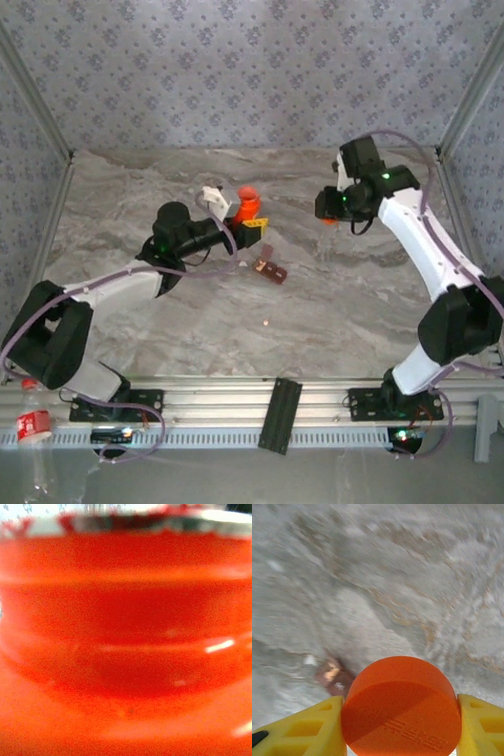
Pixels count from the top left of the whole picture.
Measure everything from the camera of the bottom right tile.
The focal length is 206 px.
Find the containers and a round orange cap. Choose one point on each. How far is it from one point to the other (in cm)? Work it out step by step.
Containers: pixel (334, 677), depth ≈ 30.3 cm
Round orange cap: pixel (401, 711), depth ≈ 7.5 cm
Gap in the image plane ≈ 10.3 cm
Depth gap = 30.3 - 7.5 = 22.8 cm
Straight-line distance = √(gap in the image plane² + depth gap²) = √(10.3² + 22.8²) = 25.0 cm
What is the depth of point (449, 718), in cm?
7.0
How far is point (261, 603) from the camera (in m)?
0.362
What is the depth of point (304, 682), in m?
0.337
